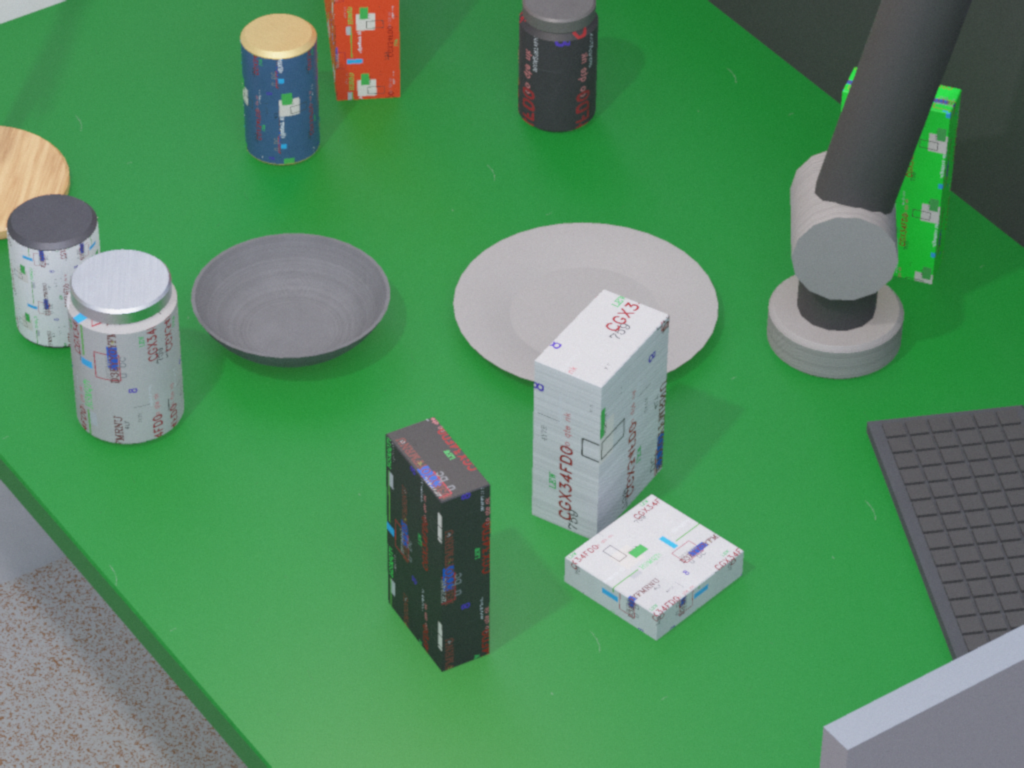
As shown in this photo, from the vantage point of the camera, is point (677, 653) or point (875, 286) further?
point (875, 286)

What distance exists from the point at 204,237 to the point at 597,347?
496mm

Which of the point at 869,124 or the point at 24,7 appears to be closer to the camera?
the point at 869,124

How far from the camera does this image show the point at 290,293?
3.005 meters

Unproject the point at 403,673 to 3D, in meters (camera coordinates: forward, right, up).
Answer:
(2.669, -0.081, -0.217)

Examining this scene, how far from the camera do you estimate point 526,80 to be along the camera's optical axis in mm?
3166

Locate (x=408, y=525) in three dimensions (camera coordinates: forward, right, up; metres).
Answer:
(2.633, -0.076, -0.104)

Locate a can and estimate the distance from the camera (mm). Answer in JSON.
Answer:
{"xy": [280, 89], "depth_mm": 3093}

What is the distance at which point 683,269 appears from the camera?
3022 millimetres

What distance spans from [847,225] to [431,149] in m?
0.481

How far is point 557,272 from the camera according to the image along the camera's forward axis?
303.3 cm

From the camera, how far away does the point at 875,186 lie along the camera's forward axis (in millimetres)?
2831

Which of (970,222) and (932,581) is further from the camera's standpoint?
(970,222)

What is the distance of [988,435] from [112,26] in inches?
37.64

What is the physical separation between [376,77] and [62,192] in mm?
312

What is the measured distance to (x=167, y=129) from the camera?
3.191 metres

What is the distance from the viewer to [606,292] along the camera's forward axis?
2.765 m

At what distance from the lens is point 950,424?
9.420ft
